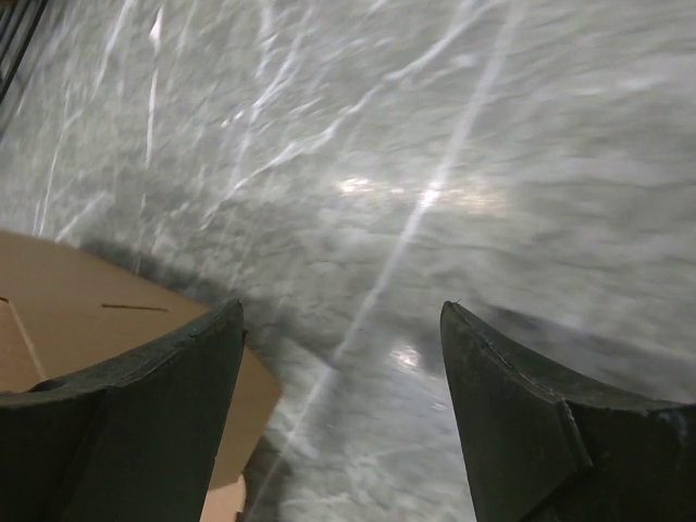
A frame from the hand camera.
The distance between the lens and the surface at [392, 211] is 18.2 centimeters.
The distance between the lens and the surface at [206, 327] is 11.4 centimeters.
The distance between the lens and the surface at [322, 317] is 20.1 centimeters.
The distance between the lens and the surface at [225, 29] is 23.1 centimeters.
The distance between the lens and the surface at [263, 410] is 20.2 centimeters.
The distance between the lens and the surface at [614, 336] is 14.0 centimeters.
